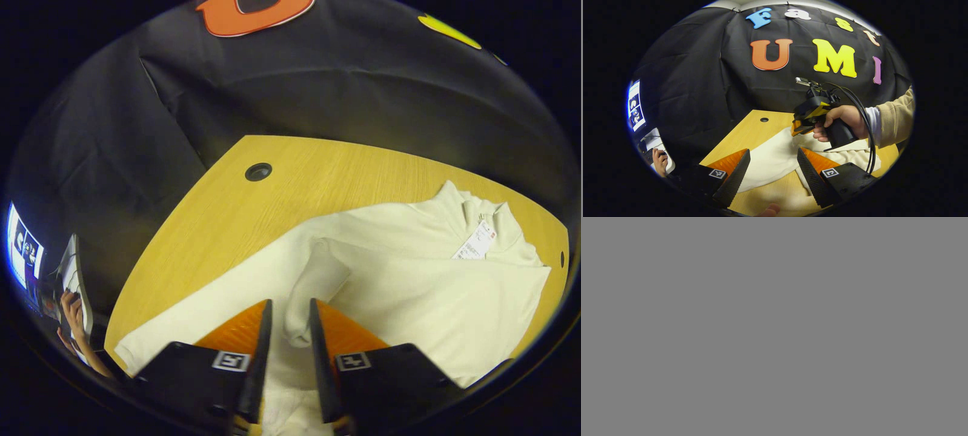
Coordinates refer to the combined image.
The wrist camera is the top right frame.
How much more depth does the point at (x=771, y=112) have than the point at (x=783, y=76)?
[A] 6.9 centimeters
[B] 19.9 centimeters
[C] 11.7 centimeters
C

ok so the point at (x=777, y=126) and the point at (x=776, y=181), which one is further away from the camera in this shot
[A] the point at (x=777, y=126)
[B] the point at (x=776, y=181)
A

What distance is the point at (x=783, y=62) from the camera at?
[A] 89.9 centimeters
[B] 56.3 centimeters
B

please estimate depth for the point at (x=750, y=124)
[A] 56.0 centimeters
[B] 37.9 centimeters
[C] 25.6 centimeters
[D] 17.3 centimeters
A

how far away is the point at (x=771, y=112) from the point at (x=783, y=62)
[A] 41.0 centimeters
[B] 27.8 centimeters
A

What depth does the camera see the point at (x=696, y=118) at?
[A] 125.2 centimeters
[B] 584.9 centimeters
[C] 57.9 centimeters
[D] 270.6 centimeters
C

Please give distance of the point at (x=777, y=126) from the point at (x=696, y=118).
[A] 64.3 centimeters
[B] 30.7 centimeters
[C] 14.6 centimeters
A

